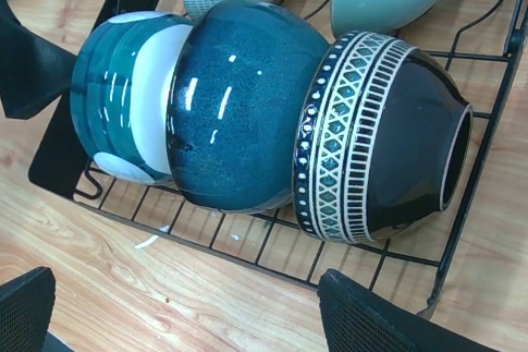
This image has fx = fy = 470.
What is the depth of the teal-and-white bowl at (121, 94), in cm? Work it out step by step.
Actual size ≈ 10.3 cm
Edge pixels: (114, 176), (138, 11)
Size in the image = √((138 - 114)² + (176 - 11)²) = 167 px
Depth = focal length × actual size / size in the image = 470 × 10.3 / 167 = 29.0 cm
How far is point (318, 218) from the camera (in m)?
0.223
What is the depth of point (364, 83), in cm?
20.1
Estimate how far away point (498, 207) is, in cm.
26.9
